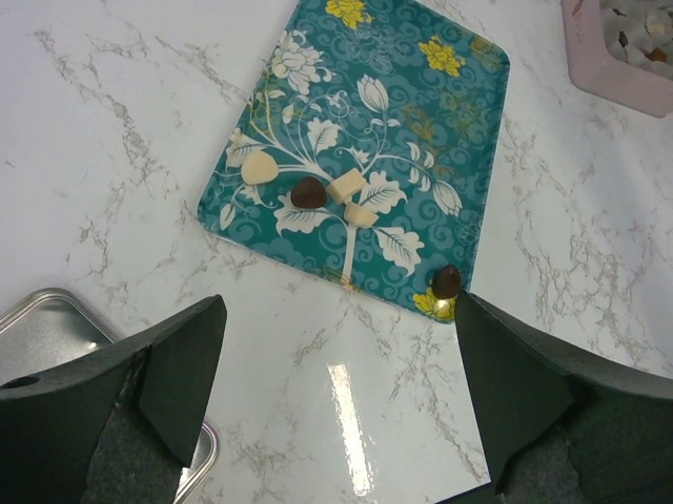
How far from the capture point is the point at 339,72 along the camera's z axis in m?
0.448

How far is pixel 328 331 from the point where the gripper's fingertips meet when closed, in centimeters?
22.5

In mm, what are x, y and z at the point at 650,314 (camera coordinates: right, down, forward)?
(371, 74, 490)

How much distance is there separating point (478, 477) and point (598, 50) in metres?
0.538

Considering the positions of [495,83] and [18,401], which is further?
[495,83]

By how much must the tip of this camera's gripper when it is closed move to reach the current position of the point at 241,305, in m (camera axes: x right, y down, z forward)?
(-0.084, 0.025, 0.202)

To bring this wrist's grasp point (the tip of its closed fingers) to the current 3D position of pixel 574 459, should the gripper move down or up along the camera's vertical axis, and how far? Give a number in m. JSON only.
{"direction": "down", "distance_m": 0.018}

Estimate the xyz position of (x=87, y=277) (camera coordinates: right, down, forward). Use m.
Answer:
(-0.201, 0.019, 0.322)

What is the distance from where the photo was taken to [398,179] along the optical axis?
0.431 m

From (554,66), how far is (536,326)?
37.7 centimetres

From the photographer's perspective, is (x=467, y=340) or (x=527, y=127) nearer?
(x=467, y=340)

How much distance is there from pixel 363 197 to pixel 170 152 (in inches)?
7.26

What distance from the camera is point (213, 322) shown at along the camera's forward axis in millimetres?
136

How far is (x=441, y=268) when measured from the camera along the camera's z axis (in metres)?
0.417

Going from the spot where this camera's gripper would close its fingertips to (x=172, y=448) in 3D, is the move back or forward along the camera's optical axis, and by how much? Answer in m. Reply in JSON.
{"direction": "back", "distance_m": 0.045}

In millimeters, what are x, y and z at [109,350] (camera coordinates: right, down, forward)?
(-54, 22, 94)

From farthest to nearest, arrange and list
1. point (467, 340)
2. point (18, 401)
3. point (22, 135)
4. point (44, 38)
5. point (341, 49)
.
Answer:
point (341, 49)
point (44, 38)
point (22, 135)
point (467, 340)
point (18, 401)

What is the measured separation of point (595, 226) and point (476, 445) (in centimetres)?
31.2

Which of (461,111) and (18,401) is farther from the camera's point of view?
(461,111)

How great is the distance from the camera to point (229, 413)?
12.79 inches

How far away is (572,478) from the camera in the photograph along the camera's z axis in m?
0.074

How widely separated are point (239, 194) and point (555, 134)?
16.38 inches

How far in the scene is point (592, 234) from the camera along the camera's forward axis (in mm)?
500

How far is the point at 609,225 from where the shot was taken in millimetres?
513

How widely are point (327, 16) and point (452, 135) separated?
0.652 ft

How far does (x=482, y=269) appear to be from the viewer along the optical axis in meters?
0.436

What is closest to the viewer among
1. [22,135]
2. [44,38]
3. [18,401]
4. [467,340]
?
[18,401]
